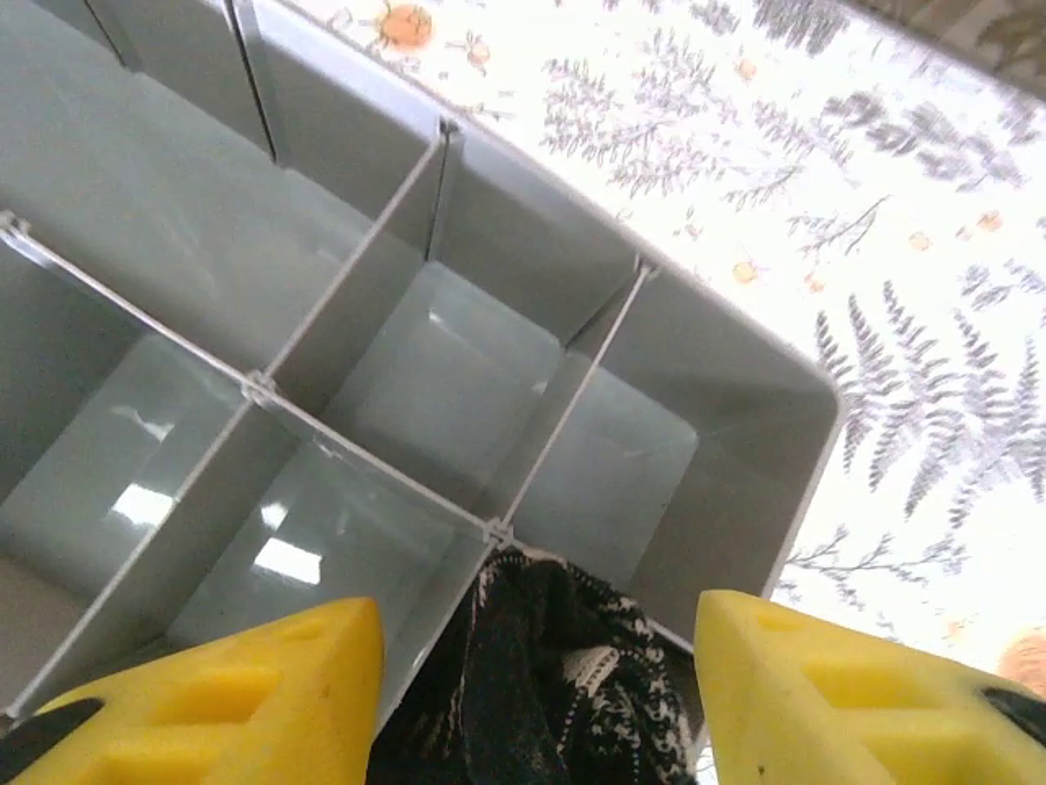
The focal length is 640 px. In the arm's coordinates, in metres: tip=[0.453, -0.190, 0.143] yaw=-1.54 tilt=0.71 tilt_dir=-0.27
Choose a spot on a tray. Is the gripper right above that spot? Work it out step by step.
Tray: pixel (719, 376)
Spot straight below the gripper: (503, 607)
Error right in the picture: about 0.074 m
Error up in the picture: about 0.059 m
Picture right, in the arm's axes = (cos(yaw), sin(yaw)) = (cos(-1.54), sin(-1.54)) = (0.031, -1.000)
Picture up, in the arm's axes = (-sin(yaw), cos(yaw)) = (1.000, 0.031)
Move = error right * picture right + error up * picture up = 0.074 * (0.031, -1.000) + 0.059 * (1.000, 0.031) = (0.061, -0.072) m
Goal = tip + move = (0.453, -0.190) + (0.061, -0.072) = (0.514, -0.262) m
Distance to move = sqrt(0.061^2 + (-0.072)^2) = 0.094 m
Lined up (within 0.02 m)? 0.094 >= 0.02, so no
